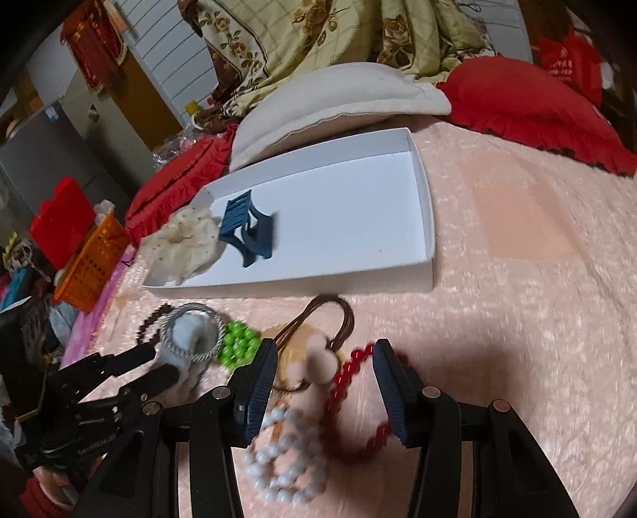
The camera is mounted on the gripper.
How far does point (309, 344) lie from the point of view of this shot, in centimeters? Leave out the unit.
16.3
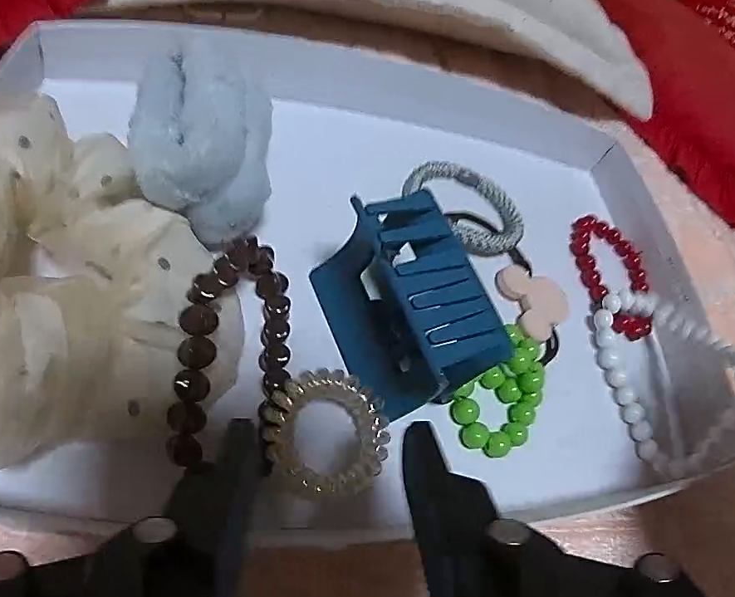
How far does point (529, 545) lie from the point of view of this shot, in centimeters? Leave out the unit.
7.4
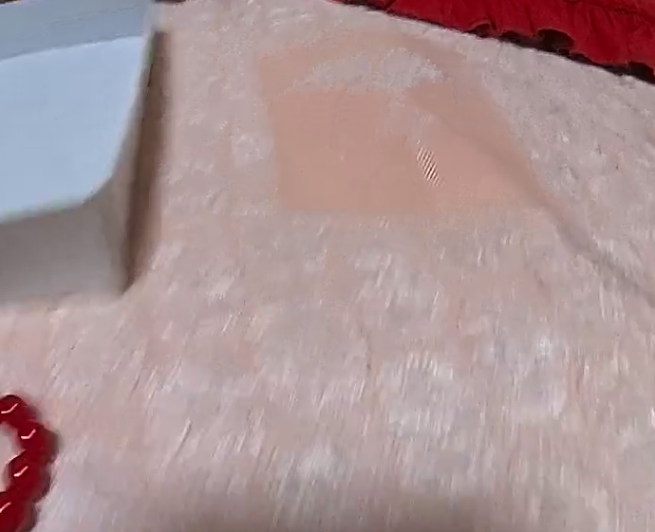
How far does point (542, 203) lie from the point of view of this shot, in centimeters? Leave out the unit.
19.5
